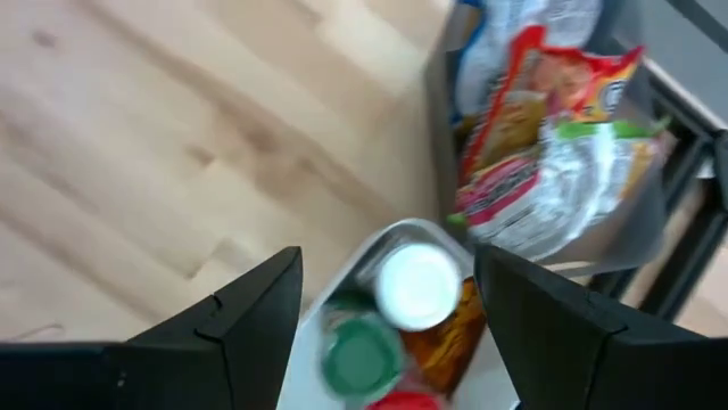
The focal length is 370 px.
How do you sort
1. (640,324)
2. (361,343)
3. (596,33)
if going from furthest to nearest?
(596,33) > (361,343) > (640,324)

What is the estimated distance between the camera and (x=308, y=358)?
294 millimetres

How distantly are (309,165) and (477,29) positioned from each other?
157 millimetres

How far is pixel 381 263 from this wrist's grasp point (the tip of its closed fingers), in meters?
0.098

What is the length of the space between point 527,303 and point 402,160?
0.771 ft

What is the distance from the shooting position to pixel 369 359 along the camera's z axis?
19.3 centimetres

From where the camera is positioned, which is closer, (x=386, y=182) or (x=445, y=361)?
(x=445, y=361)

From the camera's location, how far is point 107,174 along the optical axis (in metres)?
0.283

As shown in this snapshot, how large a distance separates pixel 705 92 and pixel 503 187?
11.68 inches

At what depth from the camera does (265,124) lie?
0.982 feet

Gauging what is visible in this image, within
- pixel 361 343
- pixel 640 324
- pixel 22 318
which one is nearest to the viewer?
pixel 640 324

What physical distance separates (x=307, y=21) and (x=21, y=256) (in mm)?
285

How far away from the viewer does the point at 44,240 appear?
276mm

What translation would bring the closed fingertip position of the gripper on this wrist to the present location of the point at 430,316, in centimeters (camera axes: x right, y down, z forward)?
(2.6, 4.2, 8.8)

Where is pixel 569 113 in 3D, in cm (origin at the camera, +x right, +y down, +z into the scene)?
(13.8, -6.0, 24.5)

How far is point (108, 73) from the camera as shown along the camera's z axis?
0.284m

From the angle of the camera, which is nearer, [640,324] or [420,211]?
[640,324]

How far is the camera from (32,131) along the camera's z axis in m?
0.276

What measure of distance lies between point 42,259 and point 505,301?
33.1 cm

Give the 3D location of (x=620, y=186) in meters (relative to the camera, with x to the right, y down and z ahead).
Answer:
(0.159, -0.011, 0.226)

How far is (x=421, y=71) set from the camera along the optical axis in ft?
1.040

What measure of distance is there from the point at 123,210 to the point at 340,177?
0.170 m

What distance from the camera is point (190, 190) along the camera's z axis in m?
0.290

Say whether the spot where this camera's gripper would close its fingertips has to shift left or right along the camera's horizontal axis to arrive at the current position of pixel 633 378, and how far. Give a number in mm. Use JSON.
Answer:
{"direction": "right", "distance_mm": 32}

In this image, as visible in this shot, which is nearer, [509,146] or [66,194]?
[509,146]

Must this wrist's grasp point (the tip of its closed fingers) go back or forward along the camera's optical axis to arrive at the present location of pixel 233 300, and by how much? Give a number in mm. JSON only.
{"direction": "back", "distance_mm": 37}

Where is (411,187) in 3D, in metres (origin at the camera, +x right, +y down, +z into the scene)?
(0.041, -0.013, 0.313)
